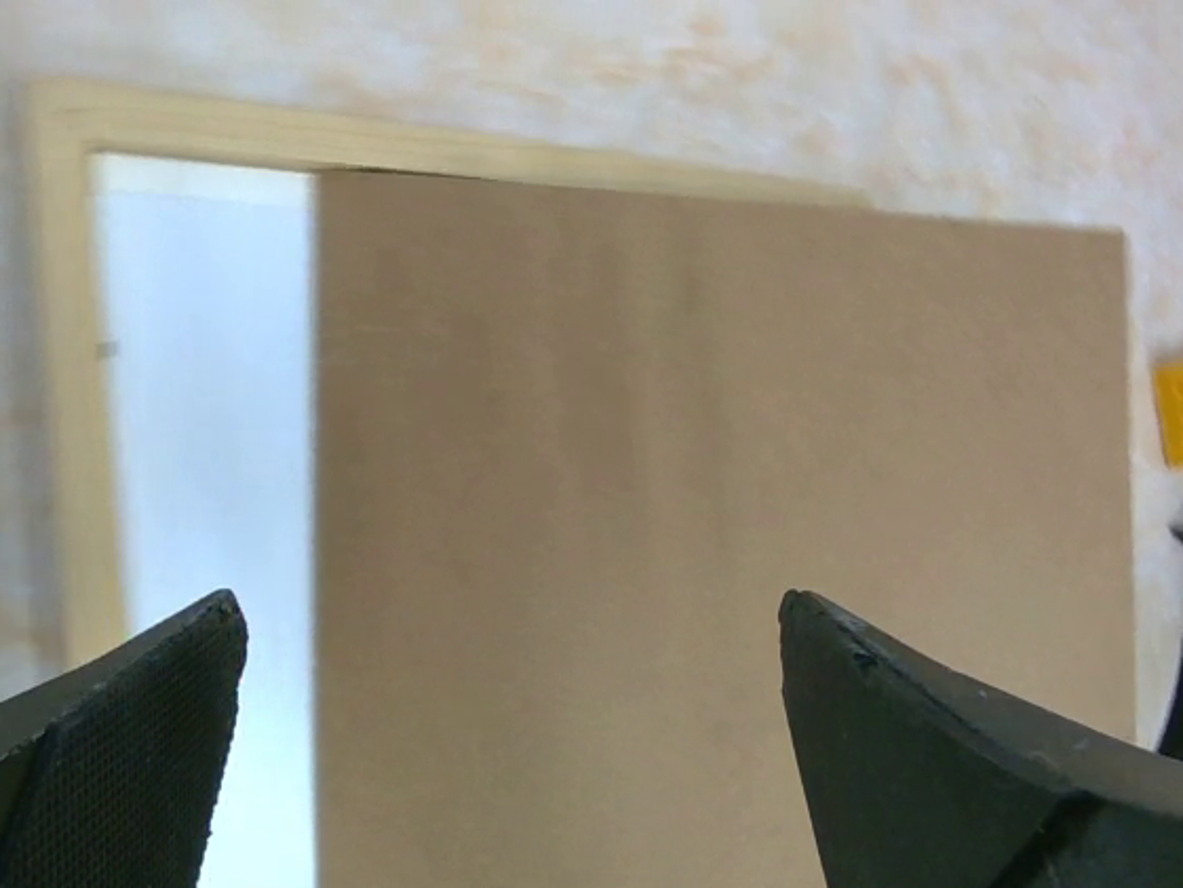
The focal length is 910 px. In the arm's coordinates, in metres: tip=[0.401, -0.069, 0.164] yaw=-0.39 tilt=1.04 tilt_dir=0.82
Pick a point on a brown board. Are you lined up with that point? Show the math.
Brown board: pixel (686, 403)
Going straight down, the gripper lands at: (261, 593)
Offset right in the image ≈ 0.138 m
Offset up in the image ≈ 0.066 m
Image right, in the arm's axes = (cos(yaw), sin(yaw)) = (cos(-0.39), sin(-0.39)) = (0.925, -0.380)
Image up, in the arm's axes = (-sin(yaw), cos(yaw)) = (0.380, 0.925)
Move = offset right * image right + offset up * image up = 0.138 * (0.925, -0.380) + 0.066 * (0.380, 0.925) = (0.153, 0.009) m
New position = tip + move = (0.401, -0.069) + (0.153, 0.009) = (0.554, -0.060) m
Distance to move = sqrt(0.153^2 + 0.009^2) = 0.153 m
Lined up (within 0.02 m)? 0.153 >= 0.02, so no
